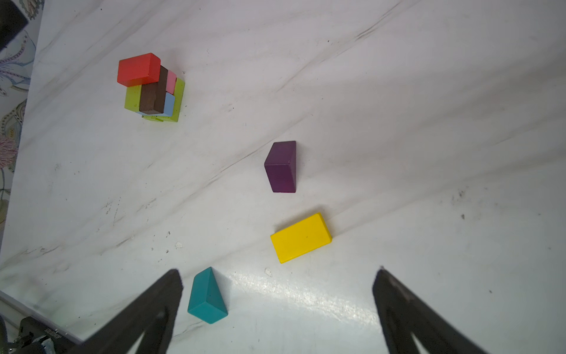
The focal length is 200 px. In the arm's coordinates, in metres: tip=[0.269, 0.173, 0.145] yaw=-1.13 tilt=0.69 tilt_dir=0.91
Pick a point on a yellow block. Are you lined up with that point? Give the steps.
Yellow block: at (305, 236)
Where the gripper would land if lowered straight down: (314, 234)
Offset right in the picture: about -0.010 m
Offset up in the picture: about -0.002 m
Picture right, in the arm's axes = (cos(yaw), sin(yaw)) = (cos(-1.13), sin(-1.13)) = (0.427, -0.904)
Picture up, in the arm's axes = (-sin(yaw), cos(yaw)) = (0.904, 0.427)
Move = offset right * picture right + offset up * picture up = -0.010 * (0.427, -0.904) + (-0.002) * (0.904, 0.427) = (-0.006, 0.008) m
Target = tip + move = (0.269, 0.173) + (-0.006, 0.008) = (0.263, 0.181) m
Length of the move = sqrt((-0.006)^2 + 0.008^2) = 0.010 m
Lined up (within 0.02 m)? 0.010 < 0.02, so yes
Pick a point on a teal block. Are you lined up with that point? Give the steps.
Teal block: at (207, 306)
Where the gripper would land if lowered straight down: (314, 234)
Offset right in the picture: about -0.126 m
Offset up in the picture: about -0.081 m
Picture right, in the arm's axes = (cos(yaw), sin(yaw)) = (cos(-1.13), sin(-1.13)) = (0.427, -0.904)
Picture up, in the arm's axes = (-sin(yaw), cos(yaw)) = (0.904, 0.427)
Move = offset right * picture right + offset up * picture up = -0.126 * (0.427, -0.904) + (-0.081) * (0.904, 0.427) = (-0.127, 0.079) m
Target = tip + move = (0.269, 0.173) + (-0.127, 0.079) = (0.142, 0.252) m
Length of the move = sqrt((-0.127)^2 + 0.079^2) = 0.150 m
Lined up (within 0.02 m)? 0.150 >= 0.02, so no
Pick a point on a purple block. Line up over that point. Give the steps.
Purple block: at (280, 164)
Where the gripper would land if lowered straight down: (314, 234)
Offset right in the picture: about -0.032 m
Offset up in the picture: about 0.069 m
Picture right, in the arm's axes = (cos(yaw), sin(yaw)) = (cos(-1.13), sin(-1.13)) = (0.427, -0.904)
Picture up, in the arm's axes = (-sin(yaw), cos(yaw)) = (0.904, 0.427)
Move = offset right * picture right + offset up * picture up = -0.032 * (0.427, -0.904) + 0.069 * (0.904, 0.427) = (0.049, 0.058) m
Target = tip + move = (0.269, 0.173) + (0.049, 0.058) = (0.318, 0.231) m
Length of the move = sqrt(0.049^2 + 0.058^2) = 0.076 m
Lined up before moving (within 0.02 m)? 0.076 >= 0.02, so no
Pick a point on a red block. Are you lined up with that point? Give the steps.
Red block: at (138, 69)
Where the gripper would land if lowered straight down: (314, 234)
Offset right in the picture: about -0.212 m
Offset up in the picture: about 0.192 m
Picture right, in the arm's axes = (cos(yaw), sin(yaw)) = (cos(-1.13), sin(-1.13)) = (0.427, -0.904)
Picture up, in the arm's axes = (-sin(yaw), cos(yaw)) = (0.904, 0.427)
Move = offset right * picture right + offset up * picture up = -0.212 * (0.427, -0.904) + 0.192 * (0.904, 0.427) = (0.083, 0.274) m
Target = tip + move = (0.269, 0.173) + (0.083, 0.274) = (0.352, 0.447) m
Length of the move = sqrt(0.083^2 + 0.274^2) = 0.286 m
Lined up (within 0.02 m)? 0.286 >= 0.02, so no
